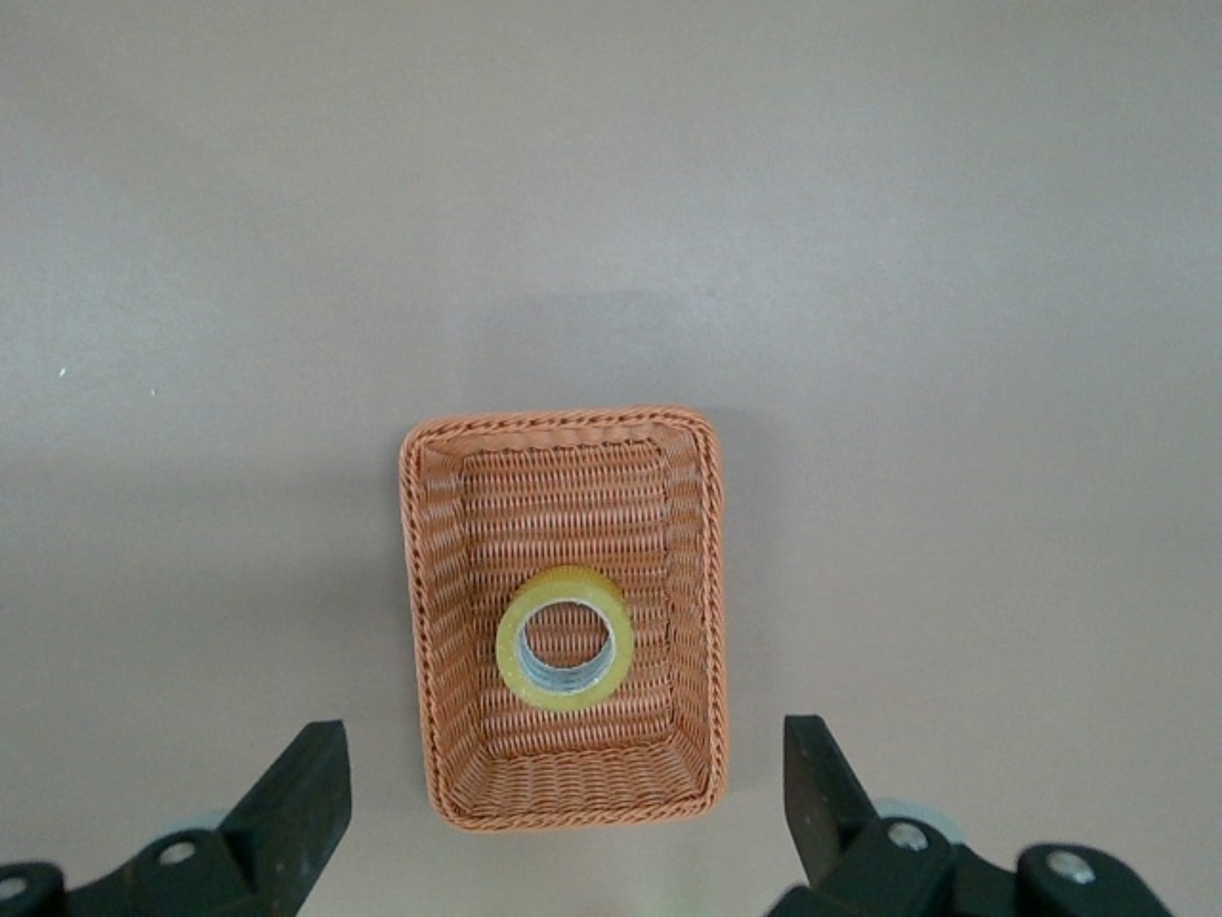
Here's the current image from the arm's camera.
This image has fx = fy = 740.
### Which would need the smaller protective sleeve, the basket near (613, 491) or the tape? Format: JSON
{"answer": "the tape"}

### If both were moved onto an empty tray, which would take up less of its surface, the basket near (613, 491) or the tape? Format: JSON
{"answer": "the tape"}

